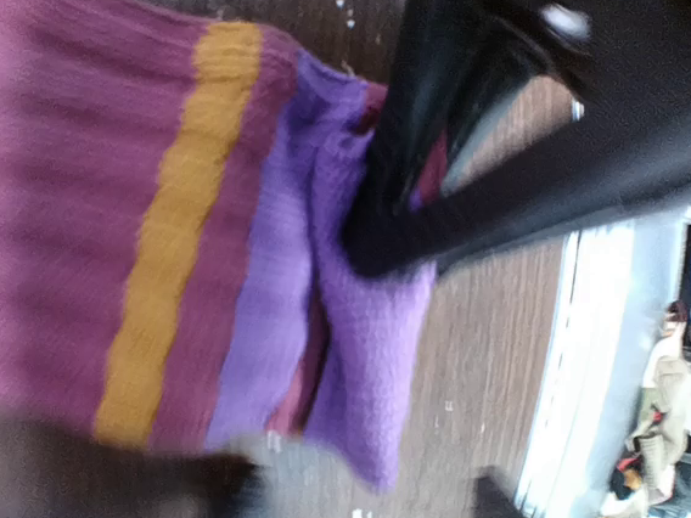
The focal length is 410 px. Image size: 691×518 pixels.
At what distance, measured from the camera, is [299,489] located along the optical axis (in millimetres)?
100

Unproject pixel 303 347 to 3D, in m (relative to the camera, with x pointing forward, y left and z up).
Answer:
(0.086, 0.009, -0.019)

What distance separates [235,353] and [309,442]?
4.1 cm

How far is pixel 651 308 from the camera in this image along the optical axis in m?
0.367

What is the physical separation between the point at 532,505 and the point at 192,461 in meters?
0.245

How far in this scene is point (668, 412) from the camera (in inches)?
16.40

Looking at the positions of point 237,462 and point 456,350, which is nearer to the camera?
point 237,462

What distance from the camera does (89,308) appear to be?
0.063m

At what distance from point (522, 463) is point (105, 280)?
0.222 metres

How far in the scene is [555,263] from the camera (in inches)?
6.97

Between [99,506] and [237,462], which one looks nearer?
[99,506]

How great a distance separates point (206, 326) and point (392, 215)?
0.040 meters

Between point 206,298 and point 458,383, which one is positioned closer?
point 206,298

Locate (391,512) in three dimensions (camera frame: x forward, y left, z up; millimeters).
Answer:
(127, -15, -91)

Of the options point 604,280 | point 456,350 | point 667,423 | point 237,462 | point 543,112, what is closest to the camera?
point 237,462

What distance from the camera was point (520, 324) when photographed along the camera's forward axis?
0.162m

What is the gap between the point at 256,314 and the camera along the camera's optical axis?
0.077 metres

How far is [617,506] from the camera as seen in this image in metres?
0.425

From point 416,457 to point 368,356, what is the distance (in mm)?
72

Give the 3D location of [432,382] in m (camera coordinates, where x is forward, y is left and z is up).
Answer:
(0.129, -0.029, -0.041)

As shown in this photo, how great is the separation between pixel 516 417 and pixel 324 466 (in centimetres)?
11.6

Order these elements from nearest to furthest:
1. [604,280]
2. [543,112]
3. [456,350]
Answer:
1. [456,350]
2. [543,112]
3. [604,280]

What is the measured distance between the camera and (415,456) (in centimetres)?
13.0
